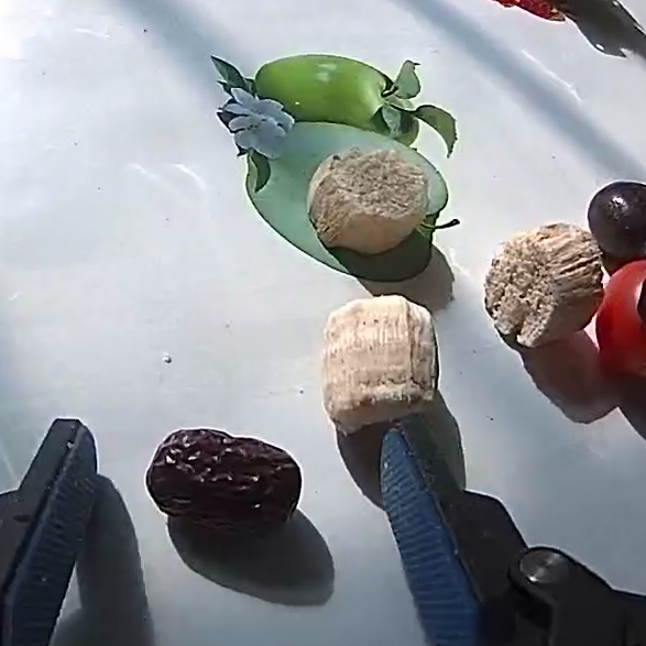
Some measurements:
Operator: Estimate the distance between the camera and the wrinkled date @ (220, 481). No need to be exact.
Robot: It's 0.11 m away.
